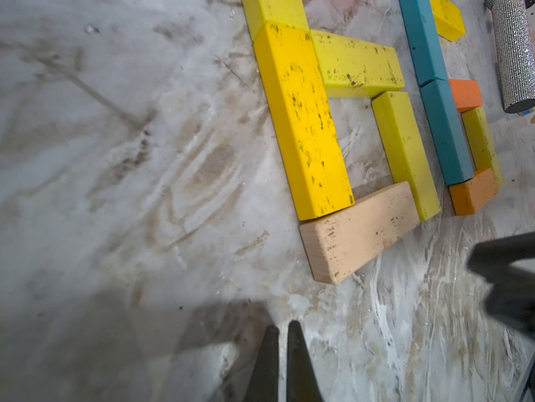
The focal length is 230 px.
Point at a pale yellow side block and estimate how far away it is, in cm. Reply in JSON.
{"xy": [406, 153], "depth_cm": 15.7}
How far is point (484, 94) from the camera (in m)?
0.33
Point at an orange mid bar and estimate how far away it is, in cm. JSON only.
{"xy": [465, 93], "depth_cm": 24.0}
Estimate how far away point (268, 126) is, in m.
0.11
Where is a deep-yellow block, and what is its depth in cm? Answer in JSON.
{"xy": [305, 121], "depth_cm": 10.8}
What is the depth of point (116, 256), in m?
0.07
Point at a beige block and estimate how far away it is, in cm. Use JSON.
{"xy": [357, 233], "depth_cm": 11.7}
